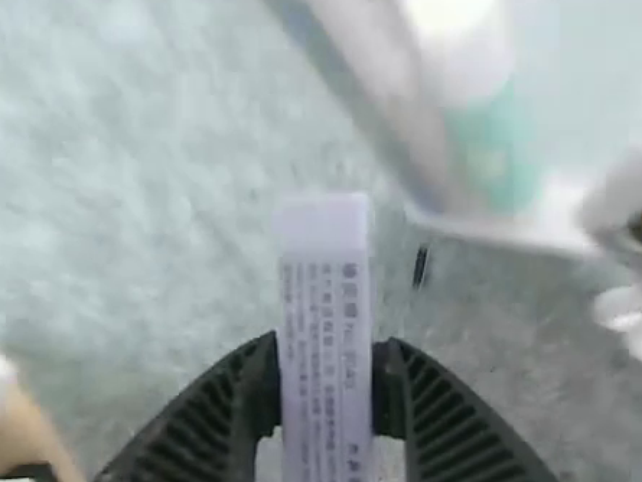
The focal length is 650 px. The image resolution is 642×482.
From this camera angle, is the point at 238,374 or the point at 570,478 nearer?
the point at 238,374

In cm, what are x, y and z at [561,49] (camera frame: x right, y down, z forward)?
(8.1, -6.4, 21.9)

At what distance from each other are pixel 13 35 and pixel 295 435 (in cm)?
18.0

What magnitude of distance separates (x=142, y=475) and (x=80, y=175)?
5.88 inches

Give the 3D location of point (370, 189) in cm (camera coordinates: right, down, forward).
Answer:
(1.6, -1.7, 21.5)

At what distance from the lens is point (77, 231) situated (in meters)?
0.220

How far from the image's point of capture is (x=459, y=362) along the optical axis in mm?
204

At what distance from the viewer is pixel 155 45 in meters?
0.228

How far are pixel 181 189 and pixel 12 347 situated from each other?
7.3 cm

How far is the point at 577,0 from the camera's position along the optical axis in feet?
0.725

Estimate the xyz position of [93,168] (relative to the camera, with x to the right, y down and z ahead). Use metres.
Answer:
(-0.074, -0.024, 0.223)

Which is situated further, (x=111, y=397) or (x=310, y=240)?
(x=111, y=397)

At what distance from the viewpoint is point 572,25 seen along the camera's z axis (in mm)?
220

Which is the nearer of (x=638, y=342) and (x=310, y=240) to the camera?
(x=310, y=240)

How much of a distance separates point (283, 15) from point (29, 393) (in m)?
0.148

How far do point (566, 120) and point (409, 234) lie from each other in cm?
6.5

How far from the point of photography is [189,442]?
0.103 meters

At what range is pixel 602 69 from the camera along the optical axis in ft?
0.710

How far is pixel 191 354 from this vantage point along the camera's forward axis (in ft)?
0.690

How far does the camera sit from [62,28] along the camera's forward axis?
23.1 centimetres
